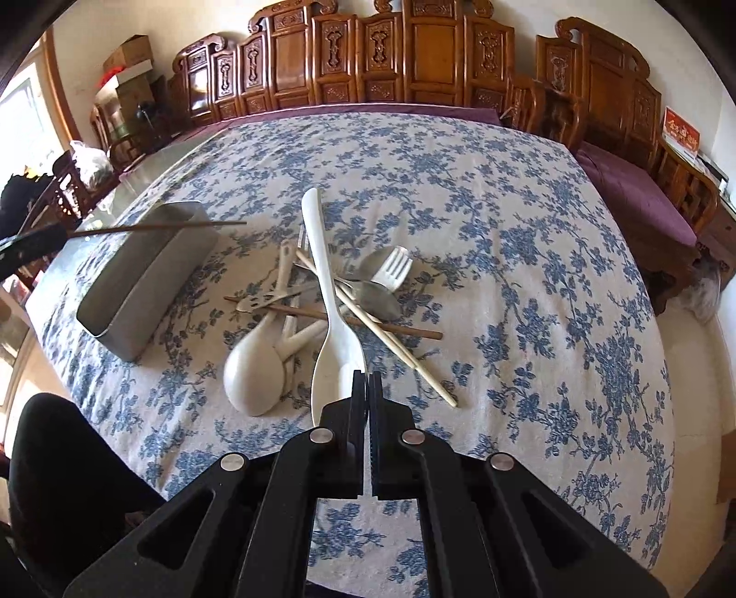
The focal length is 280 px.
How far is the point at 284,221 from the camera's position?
0.329 m

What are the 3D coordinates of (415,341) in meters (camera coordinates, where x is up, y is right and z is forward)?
(-0.024, 0.039, 0.222)

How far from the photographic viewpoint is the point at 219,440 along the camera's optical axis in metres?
0.182

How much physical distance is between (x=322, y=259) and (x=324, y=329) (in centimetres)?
9.1

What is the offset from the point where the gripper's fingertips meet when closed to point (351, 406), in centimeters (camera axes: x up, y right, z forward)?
(0.2, -0.7, -3.1)

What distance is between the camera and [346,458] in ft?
0.244

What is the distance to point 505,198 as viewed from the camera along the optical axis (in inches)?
13.02

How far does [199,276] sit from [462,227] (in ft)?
1.014

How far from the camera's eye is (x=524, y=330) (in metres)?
0.217

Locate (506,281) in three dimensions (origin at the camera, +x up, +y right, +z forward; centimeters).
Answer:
(2.8, 13.5, 24.9)

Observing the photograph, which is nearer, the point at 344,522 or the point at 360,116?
the point at 344,522

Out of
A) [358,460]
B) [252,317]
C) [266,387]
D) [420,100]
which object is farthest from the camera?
[420,100]

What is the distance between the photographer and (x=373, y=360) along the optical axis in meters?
0.215

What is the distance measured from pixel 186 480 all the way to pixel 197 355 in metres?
0.115

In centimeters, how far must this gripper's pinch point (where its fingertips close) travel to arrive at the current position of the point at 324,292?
5.7

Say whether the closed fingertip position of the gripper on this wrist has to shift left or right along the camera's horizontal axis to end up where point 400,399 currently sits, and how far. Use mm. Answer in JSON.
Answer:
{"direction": "right", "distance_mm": 24}

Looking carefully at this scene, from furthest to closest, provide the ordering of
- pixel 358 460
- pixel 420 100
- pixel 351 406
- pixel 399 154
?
pixel 420 100
pixel 399 154
pixel 351 406
pixel 358 460

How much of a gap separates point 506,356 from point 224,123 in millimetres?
1730

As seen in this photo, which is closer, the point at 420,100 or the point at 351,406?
the point at 351,406

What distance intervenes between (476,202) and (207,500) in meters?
0.377

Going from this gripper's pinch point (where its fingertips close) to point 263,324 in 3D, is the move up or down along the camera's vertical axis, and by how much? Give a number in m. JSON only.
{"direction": "up", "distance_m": 0.025}

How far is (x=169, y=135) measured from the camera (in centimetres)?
131.3

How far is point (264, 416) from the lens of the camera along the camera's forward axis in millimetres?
194

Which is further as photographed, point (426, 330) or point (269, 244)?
point (269, 244)

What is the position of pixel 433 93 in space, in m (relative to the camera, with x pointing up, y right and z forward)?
(0.953, 0.294, 0.948)

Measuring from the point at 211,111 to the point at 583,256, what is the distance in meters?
1.960

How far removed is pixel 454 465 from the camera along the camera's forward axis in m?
0.065
